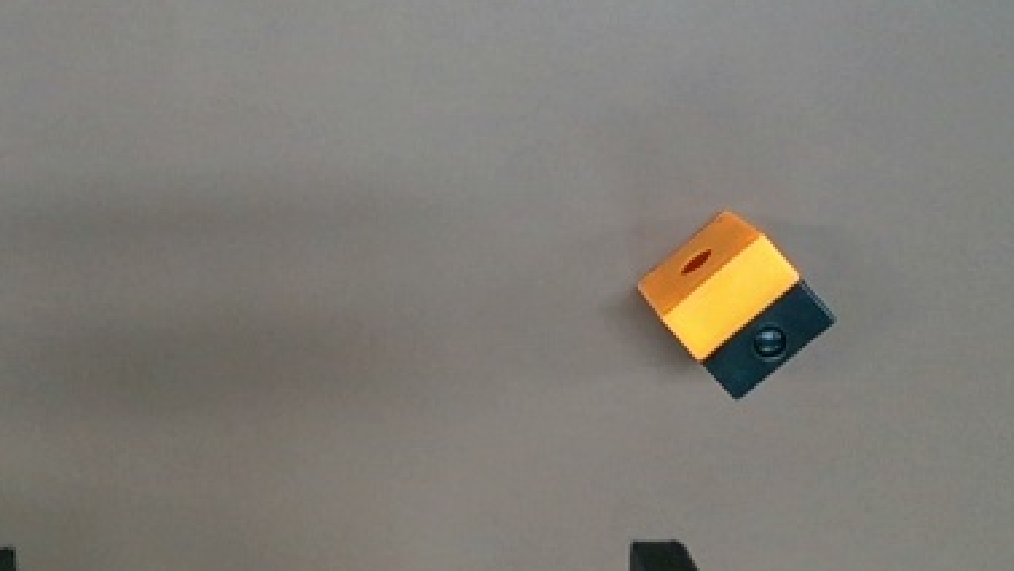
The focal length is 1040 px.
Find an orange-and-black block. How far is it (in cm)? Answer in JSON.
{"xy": [730, 298], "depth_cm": 56.3}
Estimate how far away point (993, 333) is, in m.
0.64
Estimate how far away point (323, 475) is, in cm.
67.0
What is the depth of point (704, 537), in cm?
66.7
